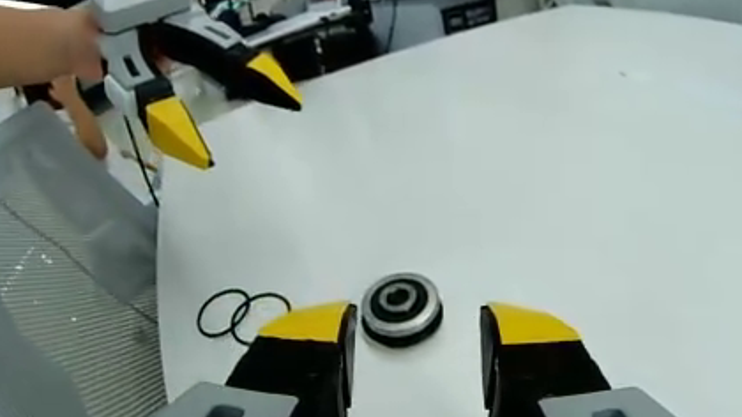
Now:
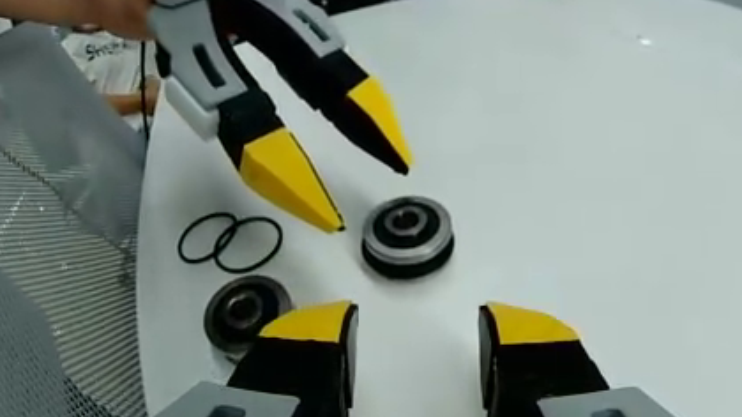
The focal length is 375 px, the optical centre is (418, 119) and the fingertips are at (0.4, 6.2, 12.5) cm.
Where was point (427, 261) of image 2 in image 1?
[420, 331]
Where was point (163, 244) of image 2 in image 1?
[181, 310]
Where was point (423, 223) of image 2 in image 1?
[413, 299]
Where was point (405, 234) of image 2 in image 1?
[398, 309]
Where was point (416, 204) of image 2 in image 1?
[406, 280]
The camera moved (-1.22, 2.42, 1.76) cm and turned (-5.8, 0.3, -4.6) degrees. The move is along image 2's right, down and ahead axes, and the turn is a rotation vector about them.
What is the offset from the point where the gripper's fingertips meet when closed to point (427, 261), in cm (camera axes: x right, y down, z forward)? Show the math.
Same point in image 1: (420, 331)
Lens distortion: too large to triangulate
Depth by eye ≈ 15.5 cm
Right of the camera ≈ 0.4 cm
Down from the camera ≈ 6.2 cm
From the fingertips = (right, down, depth) − fingertips = (0.4, 6.2, 15.5) − (0.4, 6.2, 12.5) = (0.0, 0.0, 3.0) cm
Between the fingers? no
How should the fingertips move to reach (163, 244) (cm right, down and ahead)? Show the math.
Same point in image 1: (181, 310)
Lens distortion: too large to triangulate
Depth by eye ≈ 18.5 cm
Right of the camera ≈ -15.9 cm
Down from the camera ≈ 7.8 cm
From the fingertips = (right, down, depth) − fingertips = (-15.9, 7.8, 18.5) − (0.4, 6.2, 12.5) = (-16.3, 1.6, 6.0) cm
Between the fingers? no
